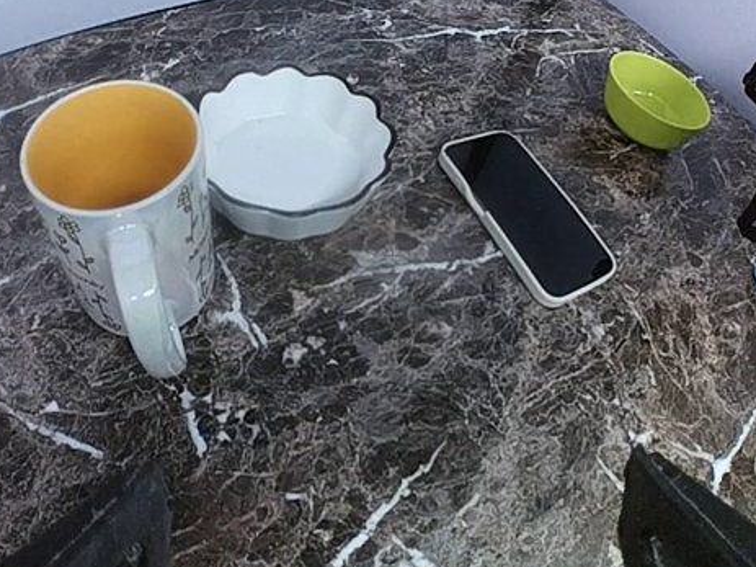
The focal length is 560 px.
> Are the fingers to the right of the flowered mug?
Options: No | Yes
Yes
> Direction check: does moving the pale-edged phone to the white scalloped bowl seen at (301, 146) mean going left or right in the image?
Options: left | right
left
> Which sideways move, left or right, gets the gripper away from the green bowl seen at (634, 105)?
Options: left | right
left
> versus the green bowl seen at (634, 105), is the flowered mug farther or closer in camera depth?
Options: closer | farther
closer
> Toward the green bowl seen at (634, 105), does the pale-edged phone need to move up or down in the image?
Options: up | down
up
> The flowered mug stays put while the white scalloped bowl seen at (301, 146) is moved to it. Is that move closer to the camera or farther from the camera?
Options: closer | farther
closer
